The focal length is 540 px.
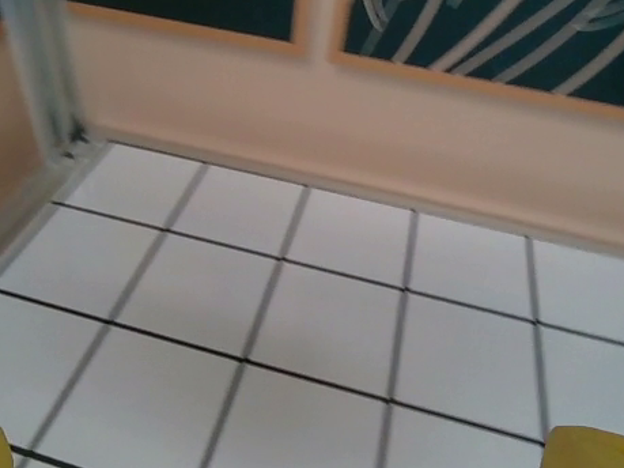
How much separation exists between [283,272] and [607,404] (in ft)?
0.791

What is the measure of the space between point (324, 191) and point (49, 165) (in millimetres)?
261

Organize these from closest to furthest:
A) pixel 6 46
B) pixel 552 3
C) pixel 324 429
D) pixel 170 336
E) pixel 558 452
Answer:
pixel 558 452, pixel 324 429, pixel 170 336, pixel 552 3, pixel 6 46

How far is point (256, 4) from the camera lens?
0.447 meters

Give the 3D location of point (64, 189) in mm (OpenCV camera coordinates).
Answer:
(-219, -39, 462)

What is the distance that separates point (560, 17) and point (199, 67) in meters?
0.295

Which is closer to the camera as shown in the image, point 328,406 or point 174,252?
point 328,406

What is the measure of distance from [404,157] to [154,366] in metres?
0.293

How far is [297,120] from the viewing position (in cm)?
50.5

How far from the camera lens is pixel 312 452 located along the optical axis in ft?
1.043

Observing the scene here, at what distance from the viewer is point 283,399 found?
341mm

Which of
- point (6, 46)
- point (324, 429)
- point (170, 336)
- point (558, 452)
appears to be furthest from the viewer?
point (6, 46)

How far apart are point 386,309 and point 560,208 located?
20.5cm

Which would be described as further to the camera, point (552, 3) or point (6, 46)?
point (6, 46)

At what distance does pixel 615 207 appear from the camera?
487 mm

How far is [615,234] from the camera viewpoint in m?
0.495

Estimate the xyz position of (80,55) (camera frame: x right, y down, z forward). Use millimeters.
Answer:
(-223, -172, 507)

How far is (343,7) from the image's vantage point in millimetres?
434

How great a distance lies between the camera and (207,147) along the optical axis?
0.531 m

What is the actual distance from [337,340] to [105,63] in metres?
0.348

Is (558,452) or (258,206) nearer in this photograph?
(558,452)

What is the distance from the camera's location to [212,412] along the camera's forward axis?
327 mm

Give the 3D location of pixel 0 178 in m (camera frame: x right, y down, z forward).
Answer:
(-0.284, -0.050, 0.469)
